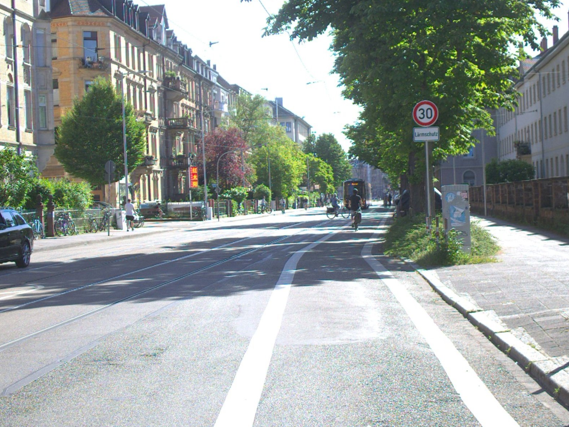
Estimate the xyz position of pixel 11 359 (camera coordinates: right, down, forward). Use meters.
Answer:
(-2.69, 1.43, 12.19)

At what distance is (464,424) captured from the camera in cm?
858

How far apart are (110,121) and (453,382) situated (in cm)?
6951

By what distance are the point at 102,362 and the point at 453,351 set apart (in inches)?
138

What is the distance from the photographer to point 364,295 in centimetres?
1815

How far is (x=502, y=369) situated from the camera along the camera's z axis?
1117 centimetres

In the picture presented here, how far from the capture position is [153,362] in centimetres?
1164

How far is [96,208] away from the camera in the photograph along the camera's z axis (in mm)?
60871

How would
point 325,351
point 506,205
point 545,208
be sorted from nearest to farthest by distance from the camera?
point 325,351 < point 545,208 < point 506,205

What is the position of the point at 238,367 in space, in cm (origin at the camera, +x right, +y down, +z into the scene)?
(-42, 138, 1121)

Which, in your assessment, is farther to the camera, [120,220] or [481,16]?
[120,220]

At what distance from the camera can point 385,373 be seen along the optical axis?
1079 centimetres

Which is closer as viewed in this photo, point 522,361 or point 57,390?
point 57,390

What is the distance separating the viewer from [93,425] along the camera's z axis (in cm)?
853

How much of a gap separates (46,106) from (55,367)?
63.4 meters

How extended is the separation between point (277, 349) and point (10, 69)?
57374mm

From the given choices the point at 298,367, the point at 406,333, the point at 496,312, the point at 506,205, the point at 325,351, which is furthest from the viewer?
the point at 506,205

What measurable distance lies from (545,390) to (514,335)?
3005 mm

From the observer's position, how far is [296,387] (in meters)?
10.0

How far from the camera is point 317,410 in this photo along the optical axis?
891 cm

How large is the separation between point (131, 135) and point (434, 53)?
49.6 meters

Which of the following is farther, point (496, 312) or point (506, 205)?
point (506, 205)

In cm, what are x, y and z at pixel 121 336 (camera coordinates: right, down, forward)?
(-180, 135, 1374)
